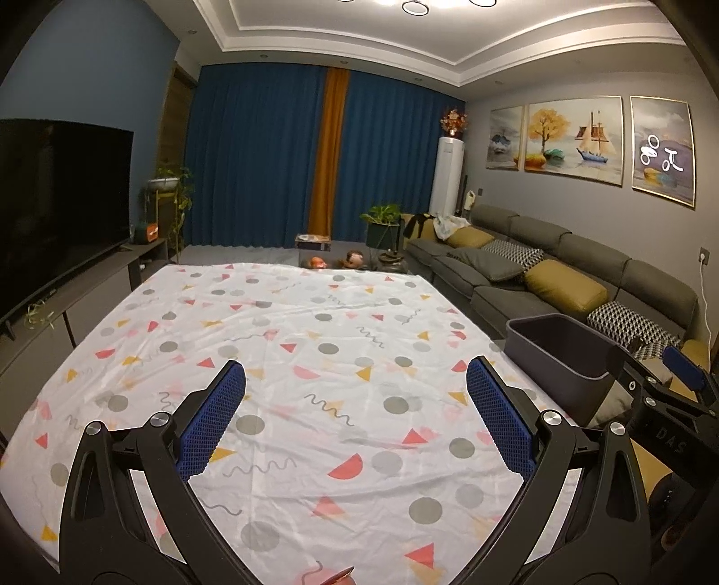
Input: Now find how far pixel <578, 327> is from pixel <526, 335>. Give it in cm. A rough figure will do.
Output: 15 centimeters
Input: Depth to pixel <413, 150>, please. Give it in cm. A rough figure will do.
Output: 330 centimeters
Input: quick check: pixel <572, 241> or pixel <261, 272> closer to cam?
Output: Pixel <261, 272>
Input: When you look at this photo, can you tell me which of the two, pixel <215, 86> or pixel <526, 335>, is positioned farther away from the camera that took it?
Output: Pixel <215, 86>
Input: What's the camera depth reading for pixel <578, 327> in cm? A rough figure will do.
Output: 48 centimeters
